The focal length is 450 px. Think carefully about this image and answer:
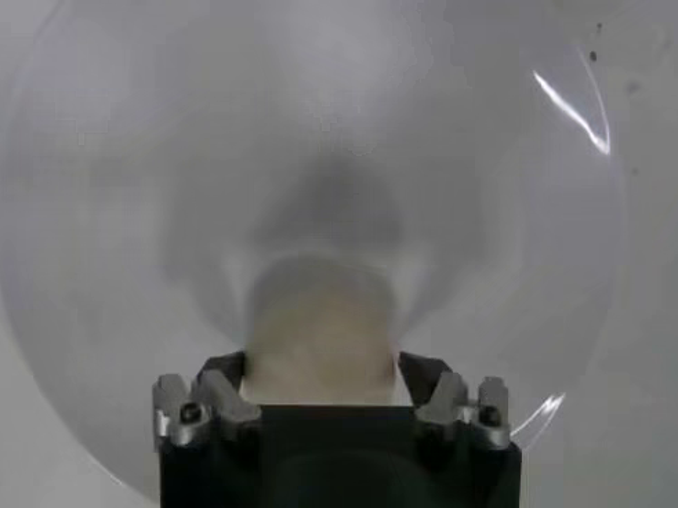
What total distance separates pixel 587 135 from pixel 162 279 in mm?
239

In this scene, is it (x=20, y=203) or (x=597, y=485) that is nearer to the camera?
(x=20, y=203)

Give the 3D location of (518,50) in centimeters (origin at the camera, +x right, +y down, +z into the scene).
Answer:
(9.4, -10.8, 24.6)

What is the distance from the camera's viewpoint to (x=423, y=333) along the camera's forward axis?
256 mm

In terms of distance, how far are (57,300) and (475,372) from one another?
0.744ft

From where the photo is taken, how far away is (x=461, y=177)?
25.5 cm

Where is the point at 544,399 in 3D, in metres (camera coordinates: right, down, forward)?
(0.119, 0.085, 0.272)

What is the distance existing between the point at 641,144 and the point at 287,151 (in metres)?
0.210

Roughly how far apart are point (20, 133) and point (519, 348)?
28.3 cm

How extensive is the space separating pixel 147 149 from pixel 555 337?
248 millimetres

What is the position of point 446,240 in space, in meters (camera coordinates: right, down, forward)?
(0.059, -0.007, 0.256)

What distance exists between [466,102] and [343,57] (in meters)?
0.071

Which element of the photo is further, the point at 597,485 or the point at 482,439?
the point at 597,485

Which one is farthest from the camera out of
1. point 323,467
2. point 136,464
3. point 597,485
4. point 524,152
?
point 597,485

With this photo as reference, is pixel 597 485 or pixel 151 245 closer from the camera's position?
pixel 151 245

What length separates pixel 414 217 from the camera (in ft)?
0.826

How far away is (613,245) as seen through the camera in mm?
264

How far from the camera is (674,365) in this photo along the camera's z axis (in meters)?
0.292

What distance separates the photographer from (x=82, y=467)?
0.229 m

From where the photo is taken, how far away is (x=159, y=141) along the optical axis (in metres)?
0.222

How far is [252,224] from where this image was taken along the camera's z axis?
0.765 ft

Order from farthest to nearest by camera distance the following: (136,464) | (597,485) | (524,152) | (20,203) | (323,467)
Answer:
(597,485), (524,152), (136,464), (20,203), (323,467)

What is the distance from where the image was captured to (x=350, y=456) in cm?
13.5
